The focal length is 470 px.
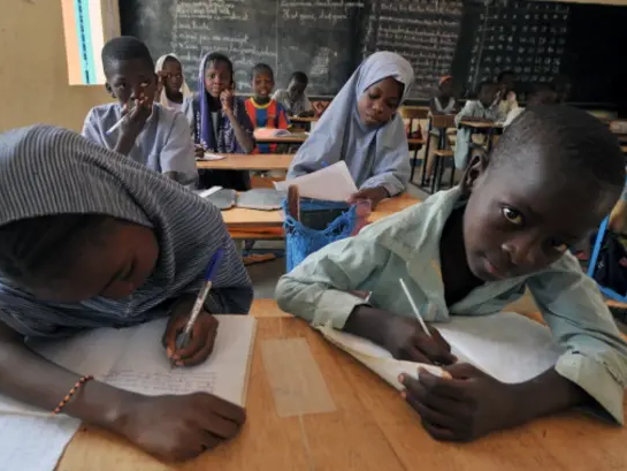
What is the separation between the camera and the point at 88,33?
13.9 ft

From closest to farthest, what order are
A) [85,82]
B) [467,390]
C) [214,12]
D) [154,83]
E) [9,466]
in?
[9,466], [467,390], [154,83], [85,82], [214,12]

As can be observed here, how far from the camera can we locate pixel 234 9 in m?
5.32

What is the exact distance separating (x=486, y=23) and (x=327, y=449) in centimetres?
644

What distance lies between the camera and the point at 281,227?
194cm

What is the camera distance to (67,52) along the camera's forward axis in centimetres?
320

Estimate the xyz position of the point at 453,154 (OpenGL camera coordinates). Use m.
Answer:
(1.60, 0.92, -5.41)

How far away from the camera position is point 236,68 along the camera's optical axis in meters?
5.59

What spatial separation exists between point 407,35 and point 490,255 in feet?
18.8

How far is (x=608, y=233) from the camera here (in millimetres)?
2894

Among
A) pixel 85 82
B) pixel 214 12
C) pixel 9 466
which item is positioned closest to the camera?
pixel 9 466

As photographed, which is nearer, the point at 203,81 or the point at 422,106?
the point at 203,81

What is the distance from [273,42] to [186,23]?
3.31 ft

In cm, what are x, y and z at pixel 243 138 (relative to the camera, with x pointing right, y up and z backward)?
(-48, 65, -314)

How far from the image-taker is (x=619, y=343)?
29.4 inches

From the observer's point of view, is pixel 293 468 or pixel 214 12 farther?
pixel 214 12

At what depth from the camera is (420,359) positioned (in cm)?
69

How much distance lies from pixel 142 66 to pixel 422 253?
5.62ft

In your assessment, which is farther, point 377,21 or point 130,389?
point 377,21

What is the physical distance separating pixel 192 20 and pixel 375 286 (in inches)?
208

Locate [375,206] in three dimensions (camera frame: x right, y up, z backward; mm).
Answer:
(247, 115, -1877)

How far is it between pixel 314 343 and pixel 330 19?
18.2 ft

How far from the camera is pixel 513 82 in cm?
603
